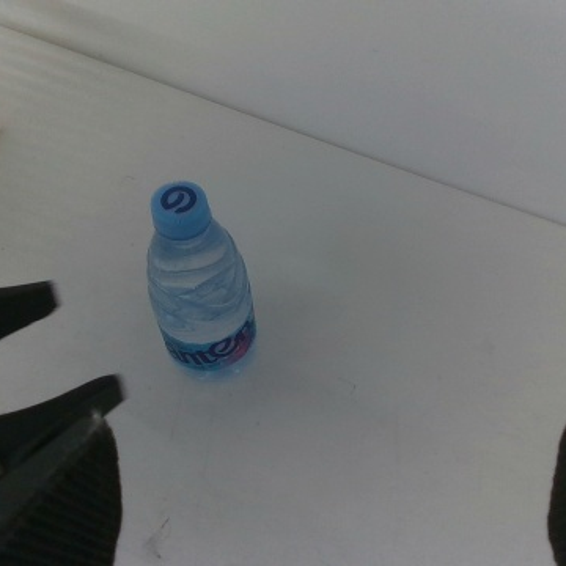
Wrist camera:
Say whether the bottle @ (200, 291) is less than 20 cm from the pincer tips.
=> Nope.
